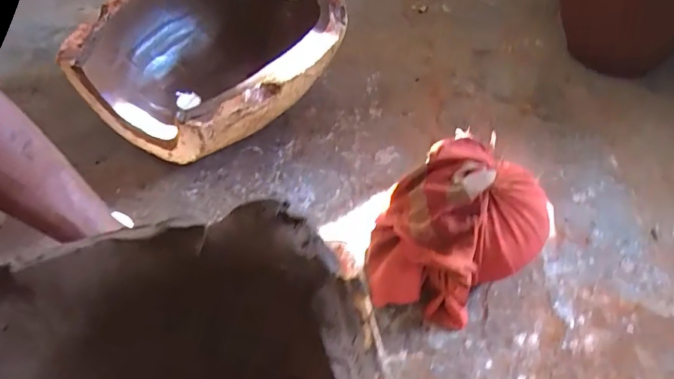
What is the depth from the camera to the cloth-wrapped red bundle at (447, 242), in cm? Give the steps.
Edge pixels: (374, 306), (520, 165)
True size across the line of sight ≈ 23.0 cm
Size in the image = √((520 - 374)² + (306 - 165)²) = 203 px
Focal length ≈ 470 px
Depth = focal length × true size / size in the image = 470 × 23.0 / 203 = 53.3 cm
